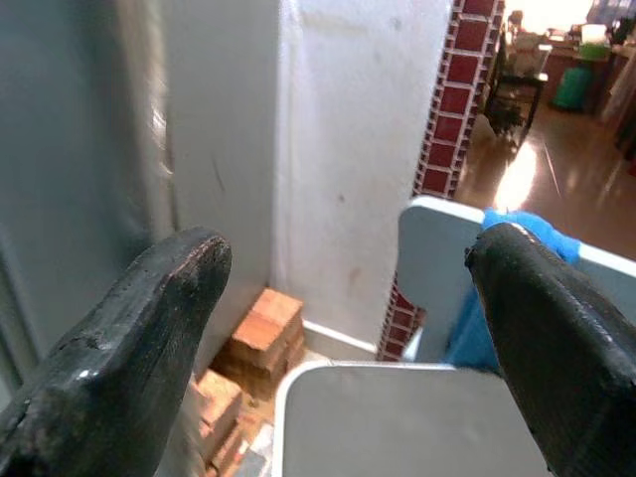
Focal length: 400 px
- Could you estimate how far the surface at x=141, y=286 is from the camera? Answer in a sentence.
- Relative to the camera, the surface at x=141, y=286 sits at a depth of 6.9 centimeters.
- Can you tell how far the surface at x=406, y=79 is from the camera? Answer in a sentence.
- From where the picture was taken, the surface at x=406, y=79 is about 73.1 centimeters away.
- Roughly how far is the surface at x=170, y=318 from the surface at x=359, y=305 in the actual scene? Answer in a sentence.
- The direct distance between the surface at x=170, y=318 and the surface at x=359, y=305 works out to 94.3 centimeters.
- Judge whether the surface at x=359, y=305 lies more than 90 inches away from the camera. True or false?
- False.
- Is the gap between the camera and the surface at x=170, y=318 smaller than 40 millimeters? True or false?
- False.
